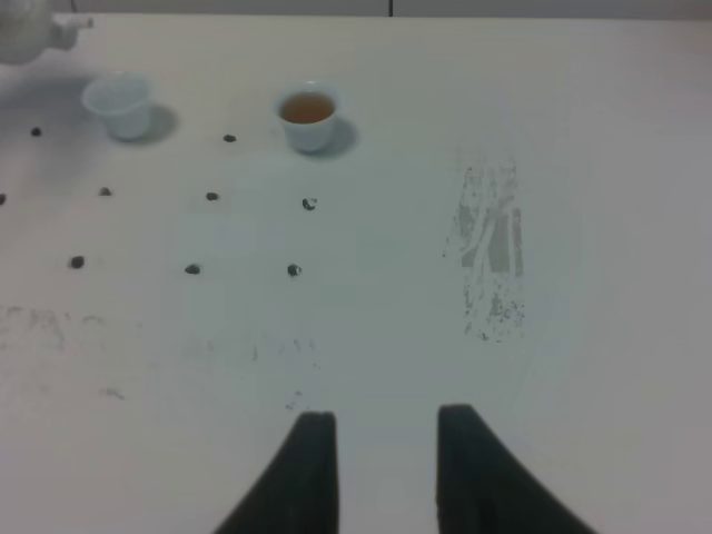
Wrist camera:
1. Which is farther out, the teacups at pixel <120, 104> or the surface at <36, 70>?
The surface at <36, 70>.
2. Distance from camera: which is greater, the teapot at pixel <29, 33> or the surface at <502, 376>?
The teapot at pixel <29, 33>.
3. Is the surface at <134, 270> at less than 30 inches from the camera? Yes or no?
Yes.
